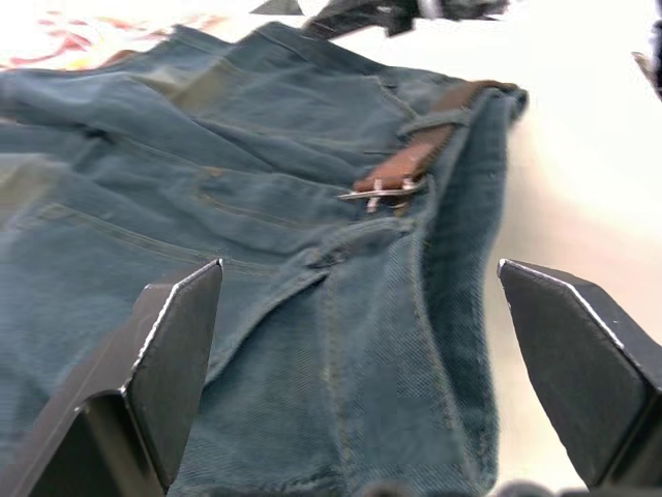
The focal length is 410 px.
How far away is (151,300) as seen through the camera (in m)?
0.074

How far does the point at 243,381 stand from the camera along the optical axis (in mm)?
160

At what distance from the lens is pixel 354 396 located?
0.468 ft

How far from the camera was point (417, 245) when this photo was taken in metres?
0.170

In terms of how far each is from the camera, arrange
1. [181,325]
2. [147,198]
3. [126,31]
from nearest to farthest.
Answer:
[181,325], [147,198], [126,31]

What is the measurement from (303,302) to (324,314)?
12 mm

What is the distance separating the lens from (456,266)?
18.5 cm

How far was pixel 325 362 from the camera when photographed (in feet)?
0.510

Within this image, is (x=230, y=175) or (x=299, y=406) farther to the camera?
(x=230, y=175)

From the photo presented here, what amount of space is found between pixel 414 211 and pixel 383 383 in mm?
97

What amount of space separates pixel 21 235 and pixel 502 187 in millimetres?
283

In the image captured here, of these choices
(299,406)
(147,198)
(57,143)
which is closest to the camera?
(299,406)

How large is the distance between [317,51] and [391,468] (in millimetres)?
419

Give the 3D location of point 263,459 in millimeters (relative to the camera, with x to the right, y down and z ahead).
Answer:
(-23, 73, 142)

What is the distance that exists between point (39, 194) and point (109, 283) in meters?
0.126

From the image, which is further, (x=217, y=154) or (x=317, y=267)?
(x=217, y=154)

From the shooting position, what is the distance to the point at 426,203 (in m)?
0.208

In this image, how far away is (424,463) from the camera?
120 millimetres

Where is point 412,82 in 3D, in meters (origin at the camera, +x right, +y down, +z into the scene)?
(0.075, -0.151, 0.367)

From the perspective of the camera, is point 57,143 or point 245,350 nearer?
point 245,350

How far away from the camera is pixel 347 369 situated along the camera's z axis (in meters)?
0.150

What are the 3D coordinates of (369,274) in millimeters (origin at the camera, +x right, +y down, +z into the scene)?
(17, 11, 173)
